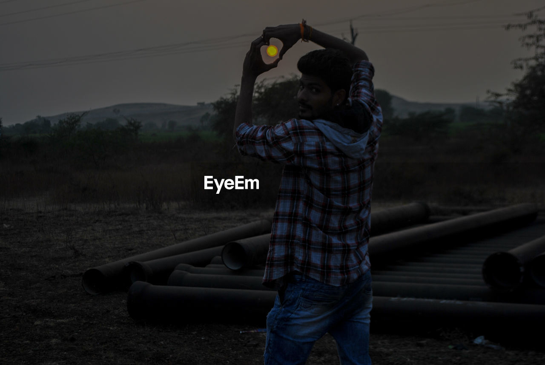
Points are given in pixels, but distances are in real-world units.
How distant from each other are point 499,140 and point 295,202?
29.4 meters

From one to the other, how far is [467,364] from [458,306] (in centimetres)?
47

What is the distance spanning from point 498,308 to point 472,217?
13.5ft

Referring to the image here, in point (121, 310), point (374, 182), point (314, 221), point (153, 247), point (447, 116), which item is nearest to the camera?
point (314, 221)

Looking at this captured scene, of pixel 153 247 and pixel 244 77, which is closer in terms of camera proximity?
pixel 244 77

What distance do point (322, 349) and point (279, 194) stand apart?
2413 millimetres

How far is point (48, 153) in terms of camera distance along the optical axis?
20.5ft

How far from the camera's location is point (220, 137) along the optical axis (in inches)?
556

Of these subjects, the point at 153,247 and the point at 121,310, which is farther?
the point at 153,247

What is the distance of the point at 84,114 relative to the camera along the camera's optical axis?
6742 mm

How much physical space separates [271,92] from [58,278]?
11.1m

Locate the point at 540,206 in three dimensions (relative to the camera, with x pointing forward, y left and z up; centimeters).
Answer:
(1379, -680, -62)

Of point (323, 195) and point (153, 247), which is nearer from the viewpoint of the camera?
point (323, 195)

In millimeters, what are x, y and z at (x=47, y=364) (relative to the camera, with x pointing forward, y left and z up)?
(3561, 1479, -1196)

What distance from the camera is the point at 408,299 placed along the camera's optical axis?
4.17 metres

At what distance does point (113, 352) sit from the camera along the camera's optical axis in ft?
12.5

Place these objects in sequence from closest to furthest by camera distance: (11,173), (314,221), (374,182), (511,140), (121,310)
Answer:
(314,221)
(121,310)
(11,173)
(374,182)
(511,140)

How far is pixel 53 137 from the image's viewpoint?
6.32 m

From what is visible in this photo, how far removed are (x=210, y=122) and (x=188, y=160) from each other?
2321 mm

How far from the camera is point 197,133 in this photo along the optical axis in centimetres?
1249

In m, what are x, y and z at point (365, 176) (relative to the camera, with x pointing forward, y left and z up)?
(1.97, -0.34, 0.02)

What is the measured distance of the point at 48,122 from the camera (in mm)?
6367

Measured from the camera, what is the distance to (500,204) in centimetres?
1414
